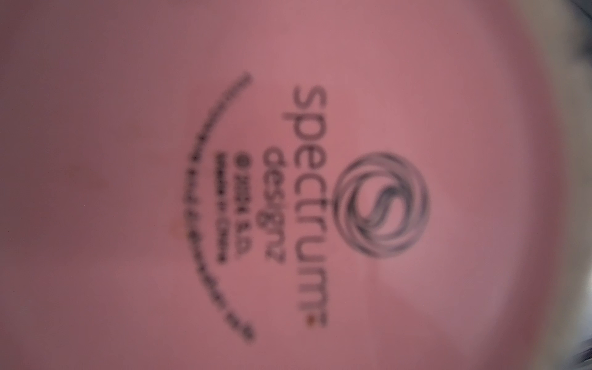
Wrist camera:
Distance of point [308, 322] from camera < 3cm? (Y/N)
N

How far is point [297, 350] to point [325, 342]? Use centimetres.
1.1

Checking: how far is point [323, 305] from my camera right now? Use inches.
3.1

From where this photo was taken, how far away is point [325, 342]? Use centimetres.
7.6

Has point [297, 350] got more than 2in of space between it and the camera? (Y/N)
Y

